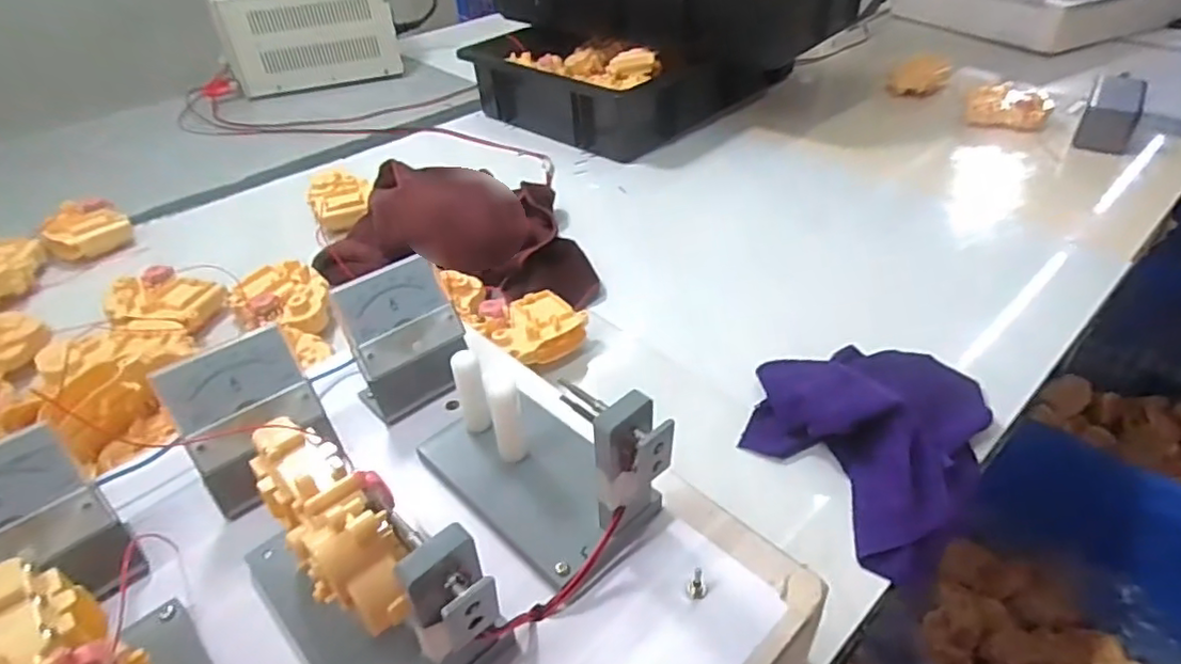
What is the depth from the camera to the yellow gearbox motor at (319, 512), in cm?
26.1
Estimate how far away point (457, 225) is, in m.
0.578
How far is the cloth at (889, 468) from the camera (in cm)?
44.0
